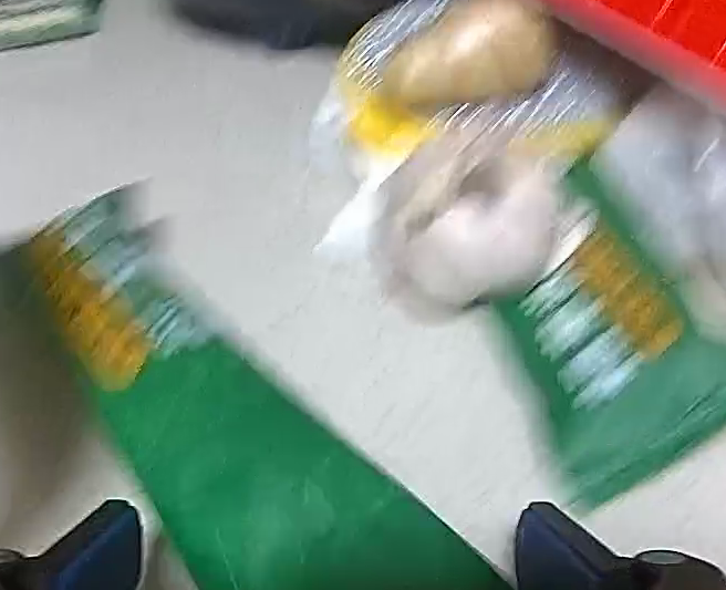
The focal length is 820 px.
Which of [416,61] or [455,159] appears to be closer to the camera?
[455,159]

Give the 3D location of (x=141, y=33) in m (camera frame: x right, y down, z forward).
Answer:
(-0.116, -0.139, 0.410)

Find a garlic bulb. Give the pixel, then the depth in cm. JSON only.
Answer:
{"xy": [479, 226], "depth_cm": 21.0}

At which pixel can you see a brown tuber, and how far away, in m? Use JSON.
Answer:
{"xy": [467, 52], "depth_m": 0.253}

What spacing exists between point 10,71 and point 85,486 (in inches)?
10.90

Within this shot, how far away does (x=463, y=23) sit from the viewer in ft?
0.84

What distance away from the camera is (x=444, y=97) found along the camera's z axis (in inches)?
10.21

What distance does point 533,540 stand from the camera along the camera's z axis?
4.79 inches

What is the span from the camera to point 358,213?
0.27m

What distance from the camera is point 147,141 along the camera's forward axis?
1.044ft

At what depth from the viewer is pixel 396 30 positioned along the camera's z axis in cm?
29.9

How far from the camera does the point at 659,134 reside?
244 millimetres

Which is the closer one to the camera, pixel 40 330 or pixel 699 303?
pixel 699 303

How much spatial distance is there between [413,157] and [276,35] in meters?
0.17

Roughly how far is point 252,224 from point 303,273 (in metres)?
0.03

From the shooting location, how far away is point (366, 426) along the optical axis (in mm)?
202

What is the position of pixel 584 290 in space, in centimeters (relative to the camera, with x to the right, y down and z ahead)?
(5.8, -0.1, 21.1)

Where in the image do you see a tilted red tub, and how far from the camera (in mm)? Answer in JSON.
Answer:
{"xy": [722, 13], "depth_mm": 212}

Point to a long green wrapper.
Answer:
[291,490]

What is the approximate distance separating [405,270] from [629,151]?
0.285 ft

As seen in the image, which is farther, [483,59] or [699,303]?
[483,59]
